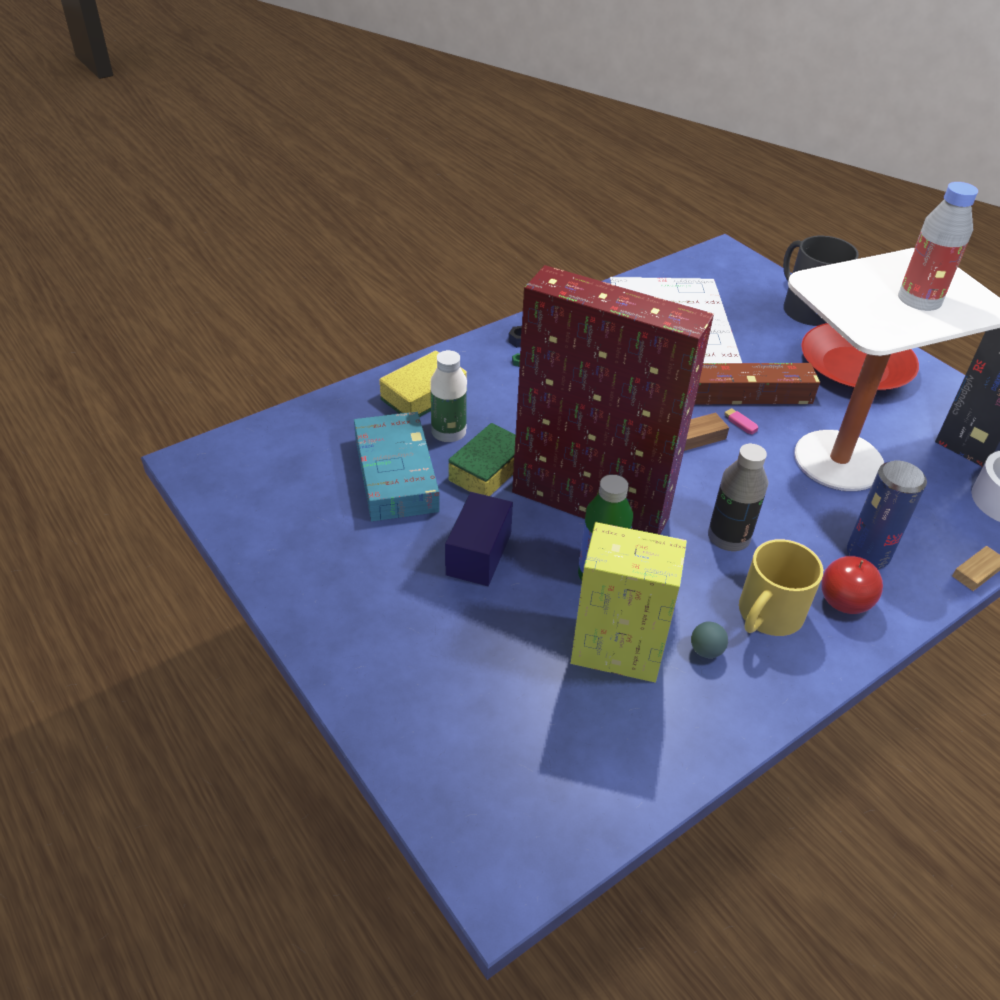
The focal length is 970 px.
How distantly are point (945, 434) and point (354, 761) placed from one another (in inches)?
35.63

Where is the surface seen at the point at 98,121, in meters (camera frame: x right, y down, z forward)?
(-1.430, -1.348, 3.440)

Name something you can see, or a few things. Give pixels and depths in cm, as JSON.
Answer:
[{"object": "bottle", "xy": [939, 249], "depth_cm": 104.6}, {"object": "ball", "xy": [709, 639], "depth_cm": 103.3}]

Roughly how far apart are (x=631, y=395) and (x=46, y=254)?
2346 millimetres

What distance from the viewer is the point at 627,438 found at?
1.091 m

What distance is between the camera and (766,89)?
11.140 feet

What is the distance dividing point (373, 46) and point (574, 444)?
3.500 m

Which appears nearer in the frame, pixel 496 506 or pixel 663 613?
pixel 663 613

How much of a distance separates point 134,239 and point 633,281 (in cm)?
188.9

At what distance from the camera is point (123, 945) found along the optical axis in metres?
1.427

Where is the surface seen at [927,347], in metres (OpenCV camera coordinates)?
(1.152, -0.411, 2.602)

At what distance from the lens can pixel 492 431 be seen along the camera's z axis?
126.4cm

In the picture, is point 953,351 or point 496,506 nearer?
point 496,506

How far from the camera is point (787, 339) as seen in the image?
1504mm

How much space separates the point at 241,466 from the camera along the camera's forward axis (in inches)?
49.42

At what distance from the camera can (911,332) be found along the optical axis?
1.065 metres

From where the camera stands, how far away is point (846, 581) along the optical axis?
1.075 m

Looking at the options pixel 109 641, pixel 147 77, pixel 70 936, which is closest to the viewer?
pixel 70 936
